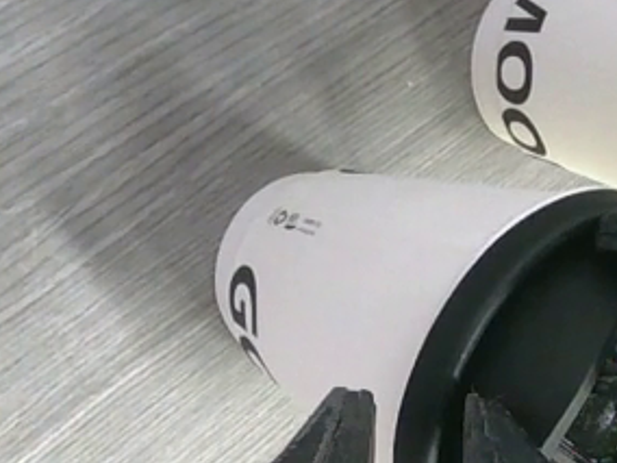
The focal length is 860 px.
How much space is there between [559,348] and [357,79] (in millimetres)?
140

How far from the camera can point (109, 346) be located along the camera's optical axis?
0.241 meters

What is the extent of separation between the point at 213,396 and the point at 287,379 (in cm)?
6.0

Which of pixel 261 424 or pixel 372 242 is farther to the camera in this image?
pixel 261 424

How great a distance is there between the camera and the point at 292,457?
0.354 ft

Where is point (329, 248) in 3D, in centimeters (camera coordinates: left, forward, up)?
(-0.5, 19.8, -0.4)

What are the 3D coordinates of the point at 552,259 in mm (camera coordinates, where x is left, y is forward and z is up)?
(-45, 154, -5)

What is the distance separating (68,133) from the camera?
0.729 feet

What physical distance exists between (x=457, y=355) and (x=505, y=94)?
0.146 m

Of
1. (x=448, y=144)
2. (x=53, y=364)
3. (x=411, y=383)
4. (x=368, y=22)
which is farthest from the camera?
(x=448, y=144)

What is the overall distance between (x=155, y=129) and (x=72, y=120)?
2.1 centimetres

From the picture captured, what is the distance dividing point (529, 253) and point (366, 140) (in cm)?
12.5

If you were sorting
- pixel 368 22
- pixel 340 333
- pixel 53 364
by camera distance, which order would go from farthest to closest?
pixel 368 22, pixel 53 364, pixel 340 333

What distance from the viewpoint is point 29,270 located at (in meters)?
0.225

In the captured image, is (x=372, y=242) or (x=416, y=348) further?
(x=372, y=242)

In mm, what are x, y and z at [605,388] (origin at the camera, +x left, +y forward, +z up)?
(-52, 143, -27)

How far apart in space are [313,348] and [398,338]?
3.3cm

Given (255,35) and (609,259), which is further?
(255,35)

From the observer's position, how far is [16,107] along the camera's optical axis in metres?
0.215

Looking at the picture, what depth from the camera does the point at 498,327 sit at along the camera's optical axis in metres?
0.151

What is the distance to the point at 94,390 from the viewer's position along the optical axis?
24.2 cm

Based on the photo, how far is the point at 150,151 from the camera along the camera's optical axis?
23.5 centimetres

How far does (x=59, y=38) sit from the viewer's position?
0.710 ft
